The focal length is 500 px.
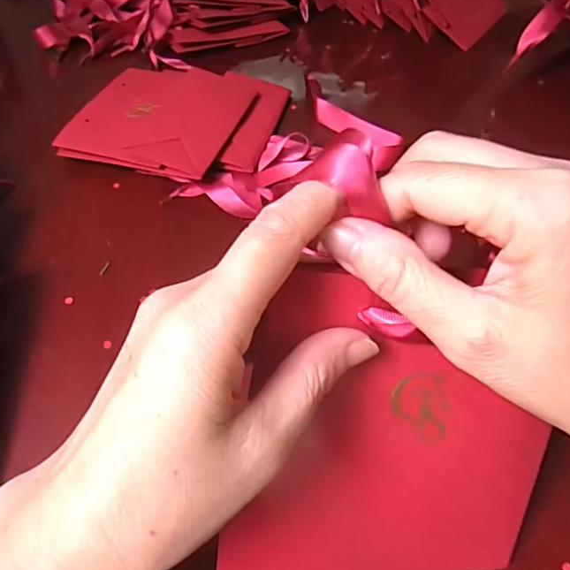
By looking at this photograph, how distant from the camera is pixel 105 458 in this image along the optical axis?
0.453ft

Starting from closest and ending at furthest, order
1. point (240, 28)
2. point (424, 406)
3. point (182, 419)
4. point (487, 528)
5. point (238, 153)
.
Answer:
point (182, 419), point (424, 406), point (487, 528), point (238, 153), point (240, 28)

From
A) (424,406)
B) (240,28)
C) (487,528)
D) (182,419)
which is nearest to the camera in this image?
(182,419)

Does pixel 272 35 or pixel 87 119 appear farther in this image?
pixel 272 35

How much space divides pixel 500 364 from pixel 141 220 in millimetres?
305

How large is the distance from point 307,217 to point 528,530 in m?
0.215

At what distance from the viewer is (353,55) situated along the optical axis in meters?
0.648

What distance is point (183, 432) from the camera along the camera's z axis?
0.136 metres

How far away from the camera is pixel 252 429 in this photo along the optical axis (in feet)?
0.491

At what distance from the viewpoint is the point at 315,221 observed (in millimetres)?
155

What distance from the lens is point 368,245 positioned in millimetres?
161

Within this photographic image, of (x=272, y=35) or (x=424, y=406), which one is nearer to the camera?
(x=424, y=406)

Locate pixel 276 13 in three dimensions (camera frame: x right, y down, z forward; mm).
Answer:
(-11, -329, 585)

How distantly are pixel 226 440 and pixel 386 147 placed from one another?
13.77 inches

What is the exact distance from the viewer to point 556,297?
14.0 centimetres

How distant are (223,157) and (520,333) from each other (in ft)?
1.049

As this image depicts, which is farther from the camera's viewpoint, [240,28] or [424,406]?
[240,28]

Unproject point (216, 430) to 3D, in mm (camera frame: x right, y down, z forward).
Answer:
(-19, 40, 141)

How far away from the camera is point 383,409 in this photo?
200 mm

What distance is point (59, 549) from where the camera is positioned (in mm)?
136

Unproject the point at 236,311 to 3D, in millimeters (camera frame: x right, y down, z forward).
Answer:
(-14, 7, 139)

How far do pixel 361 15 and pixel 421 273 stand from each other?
1.847ft

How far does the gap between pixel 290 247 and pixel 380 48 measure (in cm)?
57.9
